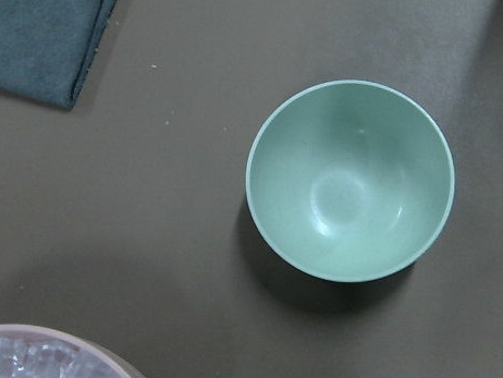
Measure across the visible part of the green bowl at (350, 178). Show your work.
Actual span ≈ 13.3 cm
Edges: (246, 181), (453, 181)
Apparent span = 453 − 246 = 207 px
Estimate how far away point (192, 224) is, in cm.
38.0
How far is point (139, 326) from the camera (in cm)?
36.8
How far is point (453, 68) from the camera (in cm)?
39.6
